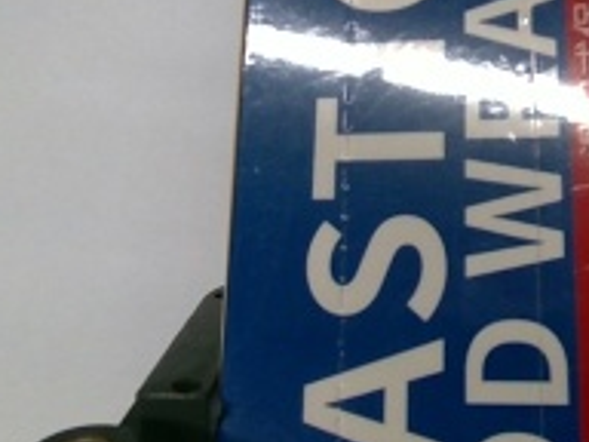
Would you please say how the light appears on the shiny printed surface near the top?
A bright white glare streak
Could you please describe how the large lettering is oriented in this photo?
The large letters are turned sideways, running up the package.
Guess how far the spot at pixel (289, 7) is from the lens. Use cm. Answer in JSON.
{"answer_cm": 8.5}
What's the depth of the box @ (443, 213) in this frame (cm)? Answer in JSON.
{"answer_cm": 7.3}
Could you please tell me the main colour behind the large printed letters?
Dark blue
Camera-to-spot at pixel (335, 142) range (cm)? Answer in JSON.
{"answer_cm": 7.9}
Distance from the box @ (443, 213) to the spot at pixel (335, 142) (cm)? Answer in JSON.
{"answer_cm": 1.5}
